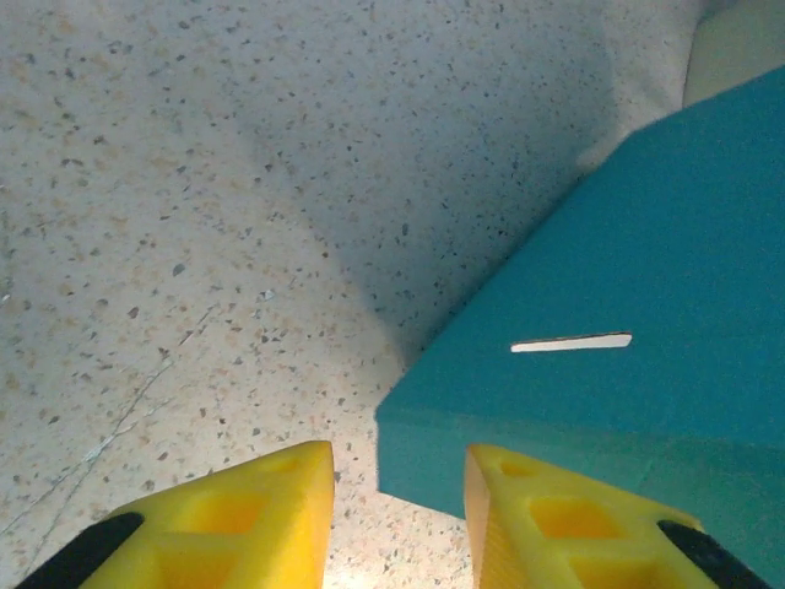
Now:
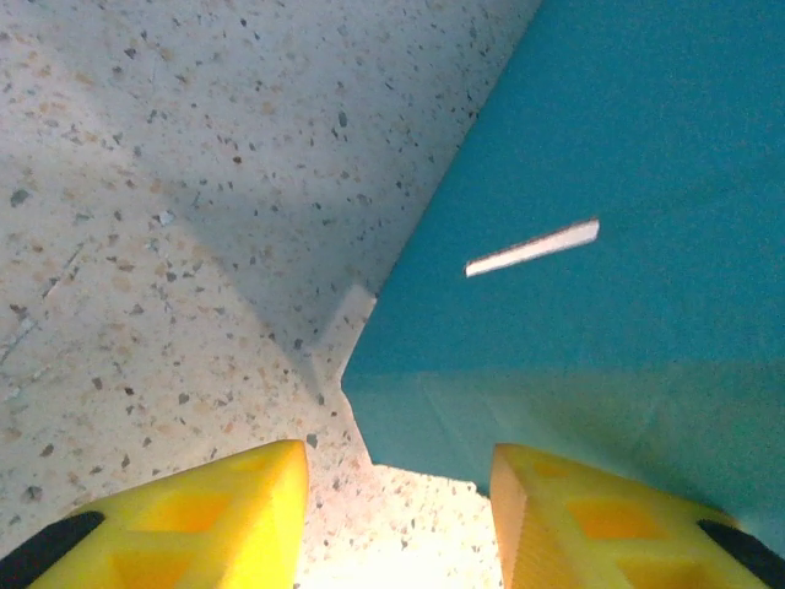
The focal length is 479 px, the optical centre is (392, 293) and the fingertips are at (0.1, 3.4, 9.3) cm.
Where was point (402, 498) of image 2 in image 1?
[392, 532]
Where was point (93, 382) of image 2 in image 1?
[200, 411]
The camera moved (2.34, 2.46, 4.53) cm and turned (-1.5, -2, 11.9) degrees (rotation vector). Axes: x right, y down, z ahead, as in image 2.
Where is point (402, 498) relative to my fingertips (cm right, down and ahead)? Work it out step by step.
Match in image 1: (392, 532)
Lens distortion: small
Corrected for the turn = (392, 532) rotated by (1.5, 2, -11.9) degrees = (456, 510)
Disparity in x = 456 - 402 = 54 px
Pixels from centre = 456 - 392 = 64 px
Depth = (focal length · move right - pixels from centre · move ahead) / disparity = (479 · 2.34 - 64 · 4.53) / 54 = (1120.86 - 289.92) / 54 = 830.94 / 54 = 15.4 cm
Right of the camera = (x - centre x) · depth / focal length = (402 - 392) · 15.4 / 479 = 0.3 cm
Down from the camera = (y - centre y) · depth / focal length = (498 - 293) · 15.4 / 479 = 6.6 cm
From the fingertips = (right, down, depth) - fingertips = (0.3, 6.6, 15.4) - (0.1, 3.4, 9.3) = (0.2, 3.2, 6.1) cm
Would the fingertips close on that exact spot? no
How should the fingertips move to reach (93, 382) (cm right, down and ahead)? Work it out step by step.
Match in image 1: (200, 411)
Lens distortion: small
Corrected for the turn = (200, 411) rotated by (1.5, 2, -11.9) degrees = (247, 431)
Disparity in x = 247 - 93 = 154 px
Pixels from centre = 247 - 392 = -145 px
Depth = (focal length · move right - pixels from centre · move ahead) / disparity = (479 · 2.34 - (-145) · 4.53) / 154 = (1120.86 - (-656.85)) / 154 = 1777.71 / 154 = 11.5 cm
Right of the camera = (x - centre x) · depth / focal length = (93 - 392) · 11.5 / 479 = -7.2 cm
Down from the camera = (y - centre y) · depth / focal length = (382 - 293) · 11.5 / 479 = 2.1 cm
From the fingertips = (right, down, depth) - fingertips = (-7.2, 2.1, 11.5) - (0.1, 3.4, 9.3) = (-7.3, -1.3, 2.2) cm
Would the fingertips close on that exact spot? no
